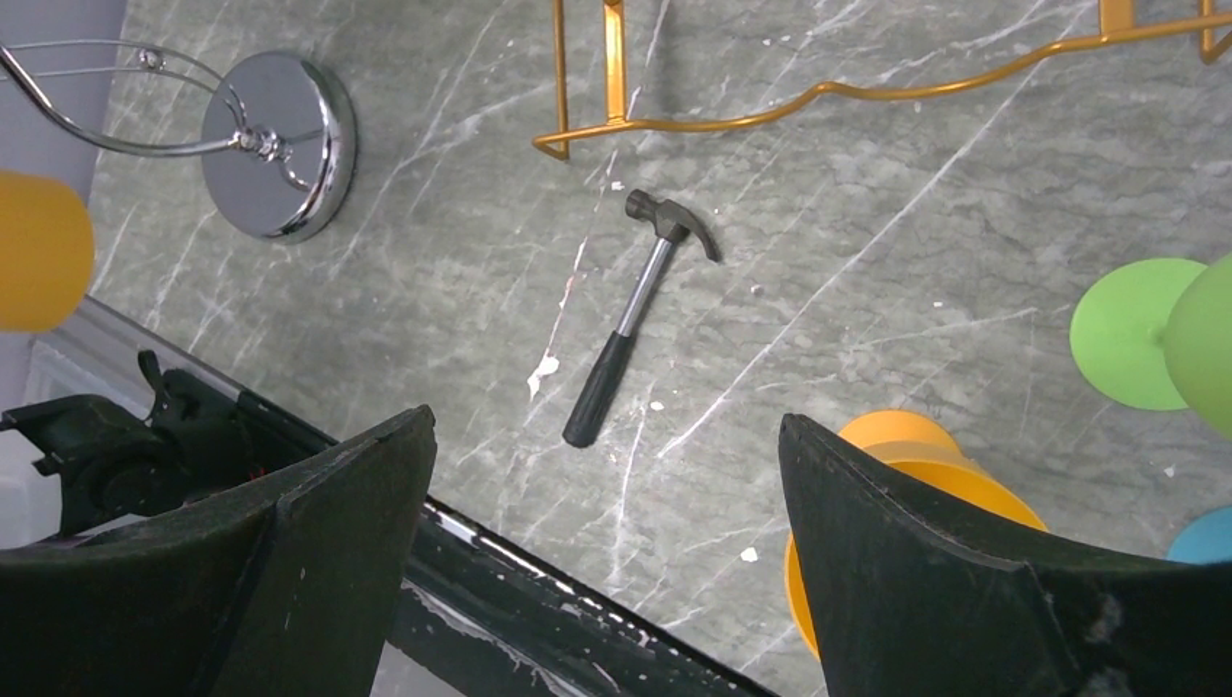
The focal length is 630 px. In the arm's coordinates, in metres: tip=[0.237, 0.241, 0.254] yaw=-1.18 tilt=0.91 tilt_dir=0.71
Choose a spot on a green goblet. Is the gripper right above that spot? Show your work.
Green goblet: at (1148, 337)
Where the gripper would land: (775, 369)
Gap right in the image ≈ 0.182 m
Gap up in the image ≈ 0.018 m
Image right, in the arm's axes = (cos(yaw), sin(yaw)) = (cos(-1.18), sin(-1.18)) = (0.381, -0.925)
Image up, in the arm's axes = (-sin(yaw), cos(yaw)) = (0.925, 0.381)
Move = gap right × image right + gap up × image up = 0.182 × (0.381, -0.925) + 0.018 × (0.925, 0.381) = (0.086, -0.161) m
Target = tip + move = (0.237, 0.241) + (0.086, -0.161) = (0.323, 0.080) m
Length of the move = √(0.086² + (-0.161)²) = 0.183 m
Lined up (within 0.02 m)? 0.183 ≥ 0.02, so no
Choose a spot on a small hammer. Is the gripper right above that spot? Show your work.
Small hammer: at (673, 221)
Where the gripper would land: (775, 369)
Gap right in the image ≈ -0.057 m
Gap up in the image ≈ 0.088 m
Image right, in the arm's axes = (cos(yaw), sin(yaw)) = (cos(-1.18), sin(-1.18)) = (0.381, -0.925)
Image up, in the arm's axes = (-sin(yaw), cos(yaw)) = (0.925, 0.381)
Move = gap right × image right + gap up × image up = -0.057 × (0.381, -0.925) + 0.088 × (0.925, 0.381) = (0.060, 0.086) m
Target = tip + move = (0.237, 0.241) + (0.060, 0.086) = (0.297, 0.327) m
Length of the move = √(0.060² + 0.086²) = 0.105 m
Lined up (within 0.02 m)? 0.105 ≥ 0.02, so no
